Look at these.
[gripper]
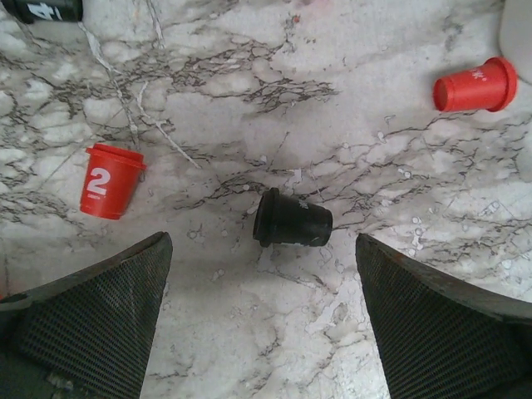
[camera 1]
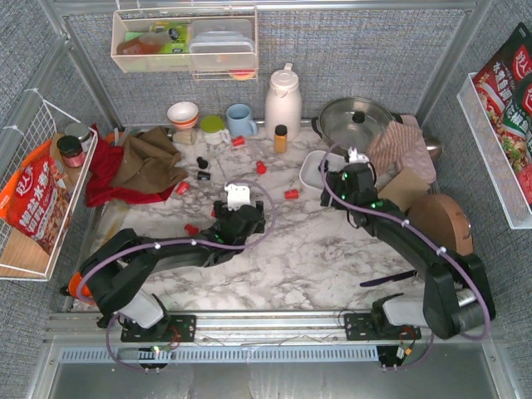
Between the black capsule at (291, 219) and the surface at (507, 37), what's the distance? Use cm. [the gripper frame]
21.4cm
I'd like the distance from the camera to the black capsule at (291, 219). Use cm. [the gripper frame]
18.8cm
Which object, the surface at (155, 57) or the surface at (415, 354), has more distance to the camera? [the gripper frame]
the surface at (155, 57)
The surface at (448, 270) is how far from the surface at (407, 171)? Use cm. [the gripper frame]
7.2cm
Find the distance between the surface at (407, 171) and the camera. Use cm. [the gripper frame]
22.8cm
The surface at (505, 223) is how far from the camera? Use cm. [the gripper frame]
22.2cm
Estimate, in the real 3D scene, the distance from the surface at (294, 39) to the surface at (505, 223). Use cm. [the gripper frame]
20.2cm
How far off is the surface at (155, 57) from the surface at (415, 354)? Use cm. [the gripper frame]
24.8cm
